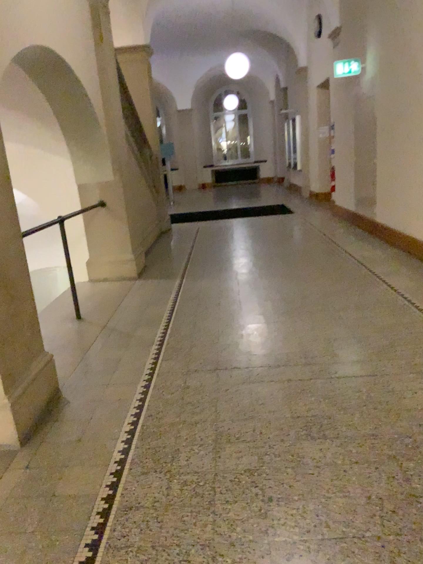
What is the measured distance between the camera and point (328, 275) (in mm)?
4848

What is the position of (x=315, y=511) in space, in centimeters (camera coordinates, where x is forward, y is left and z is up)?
(179, -40, -90)

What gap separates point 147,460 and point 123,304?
2.50 metres

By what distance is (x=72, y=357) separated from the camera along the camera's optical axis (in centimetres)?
334

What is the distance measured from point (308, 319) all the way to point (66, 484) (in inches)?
89.4

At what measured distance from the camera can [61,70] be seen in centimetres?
420

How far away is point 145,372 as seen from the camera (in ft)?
10.1

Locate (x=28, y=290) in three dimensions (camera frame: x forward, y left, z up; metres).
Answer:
(2.60, 1.01, -0.08)

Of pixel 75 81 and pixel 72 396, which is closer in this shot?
pixel 72 396

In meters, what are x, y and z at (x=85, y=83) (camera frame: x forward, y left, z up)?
(4.61, 1.23, 1.90)

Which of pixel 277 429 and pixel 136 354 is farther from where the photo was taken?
pixel 136 354

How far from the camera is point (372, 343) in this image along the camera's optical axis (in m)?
3.19

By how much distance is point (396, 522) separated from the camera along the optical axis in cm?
171

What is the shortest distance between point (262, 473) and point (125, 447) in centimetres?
69

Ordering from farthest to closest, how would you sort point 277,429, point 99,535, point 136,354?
point 136,354 > point 277,429 > point 99,535

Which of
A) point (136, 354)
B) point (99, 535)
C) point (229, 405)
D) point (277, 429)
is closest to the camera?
point (99, 535)

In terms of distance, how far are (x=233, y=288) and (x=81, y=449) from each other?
2.63 meters

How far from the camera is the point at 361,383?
8.82ft

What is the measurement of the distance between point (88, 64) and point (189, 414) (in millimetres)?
3670

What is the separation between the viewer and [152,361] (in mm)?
3230

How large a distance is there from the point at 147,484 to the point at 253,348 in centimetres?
147

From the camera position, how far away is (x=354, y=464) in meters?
2.03
